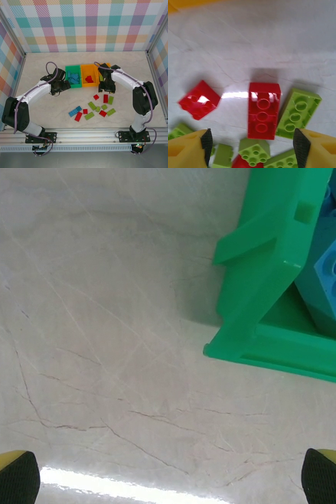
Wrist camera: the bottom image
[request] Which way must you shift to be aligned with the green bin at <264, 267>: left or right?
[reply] Relative to the end effector, the green bin at <264, 267> falls on the right.
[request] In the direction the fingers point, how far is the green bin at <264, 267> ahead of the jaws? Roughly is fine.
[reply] Depth-wise, along the approach, the green bin at <264, 267> lies in front of the fingers by 2 in.
